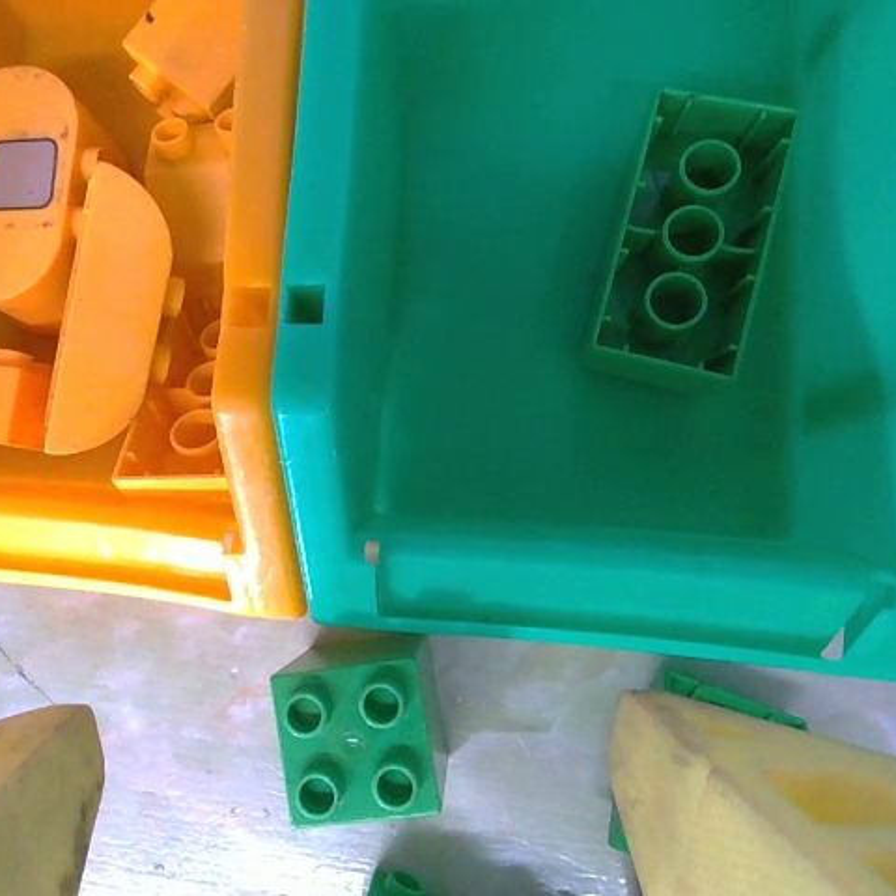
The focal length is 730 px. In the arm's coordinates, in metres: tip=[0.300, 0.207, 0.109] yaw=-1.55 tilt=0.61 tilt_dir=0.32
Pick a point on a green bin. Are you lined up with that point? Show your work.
Green bin: at (486, 374)
Going straight down, the gripper lands at: (411, 665)
Error right in the image ≈ 0.017 m
Error up in the image ≈ 0.068 m
Image right, in the arm's axes = (cos(yaw), sin(yaw)) = (cos(-1.55), sin(-1.55)) = (0.021, -1.000)
Image up, in the arm's axes = (-sin(yaw), cos(yaw)) = (1.000, 0.021)
Move = error right × image right + error up × image up = 0.017 × (0.021, -1.000) + 0.068 × (1.000, 0.021) = (0.068, -0.016) m
Target = tip + move = (0.300, 0.207) + (0.068, -0.016) = (0.368, 0.191) m
Length of the move = √(0.068² + (-0.016)²) = 0.070 m
Lined up (within 0.02 m)? 0.070 ≥ 0.02, so no
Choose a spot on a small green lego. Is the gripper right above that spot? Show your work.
Small green lego: at (357, 728)
Going straight down, the gripper lands at: (411, 665)
Error right in the image ≈ -0.012 m
Error up in the image ≈ -0.013 m
Image right, in the arm's axes = (cos(yaw), sin(yaw)) = (cos(-1.55), sin(-1.55)) = (0.021, -1.000)
Image up, in the arm's axes = (-sin(yaw), cos(yaw)) = (1.000, 0.021)
Move = error right × image right + error up × image up = -0.012 × (0.021, -1.000) + (-0.013) × (1.000, 0.021) = (-0.013, 0.012) m
Target = tip + move = (0.300, 0.207) + (-0.013, 0.012) = (0.287, 0.219) m
Length of the move = √((-0.013)² + 0.012²) = 0.018 m
Lined up (within 0.02 m)? 0.018 < 0.02, so yes
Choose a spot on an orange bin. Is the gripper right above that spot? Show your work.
Orange bin: at (75, 532)
Going straight down, the gripper lands at: (411, 665)
Error right in the image ≈ -0.073 m
Error up in the image ≈ 0.029 m
Image right, in the arm's axes = (cos(yaw), sin(yaw)) = (cos(-1.55), sin(-1.55)) = (0.021, -1.000)
Image up, in the arm's axes = (-sin(yaw), cos(yaw)) = (1.000, 0.021)
Move = error right × image right + error up × image up = -0.073 × (0.021, -1.000) + 0.029 × (1.000, 0.021) = (0.027, 0.074) m
Target = tip + move = (0.300, 0.207) + (0.027, 0.074) = (0.327, 0.281) m
Length of the move = √(0.027² + 0.074²) = 0.079 m
Lined up (within 0.02 m)? 0.079 ≥ 0.02, so no
